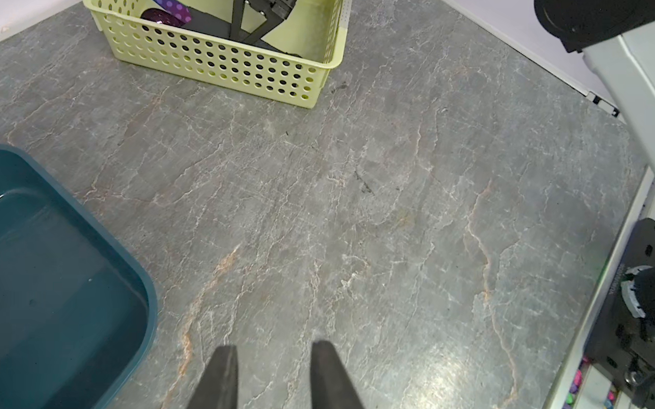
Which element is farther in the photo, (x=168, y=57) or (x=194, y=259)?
(x=168, y=57)

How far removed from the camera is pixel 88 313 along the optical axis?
30.1 centimetres

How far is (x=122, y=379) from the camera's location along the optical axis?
24.3cm

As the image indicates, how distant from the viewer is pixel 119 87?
39.3 cm

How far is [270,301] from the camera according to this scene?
1.154 ft

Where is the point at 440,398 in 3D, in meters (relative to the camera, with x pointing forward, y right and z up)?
(0.362, 0.098, -0.163)

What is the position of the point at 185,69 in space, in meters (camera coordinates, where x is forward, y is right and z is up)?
(0.402, -0.178, 0.158)

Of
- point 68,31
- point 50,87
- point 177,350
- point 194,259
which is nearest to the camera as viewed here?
point 177,350

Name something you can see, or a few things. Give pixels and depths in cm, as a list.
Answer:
- pale yellow-green basket (222, 58): 38.1 cm

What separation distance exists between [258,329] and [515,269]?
0.939 ft

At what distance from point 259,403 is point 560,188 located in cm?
42.7

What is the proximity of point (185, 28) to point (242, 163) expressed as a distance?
0.184m

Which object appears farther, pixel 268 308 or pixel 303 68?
pixel 303 68

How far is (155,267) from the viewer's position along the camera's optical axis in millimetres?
333

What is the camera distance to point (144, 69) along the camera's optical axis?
410 millimetres

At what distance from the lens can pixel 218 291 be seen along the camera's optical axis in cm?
34.2

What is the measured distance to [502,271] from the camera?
1.401 feet

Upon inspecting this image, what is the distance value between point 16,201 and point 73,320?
0.132 meters
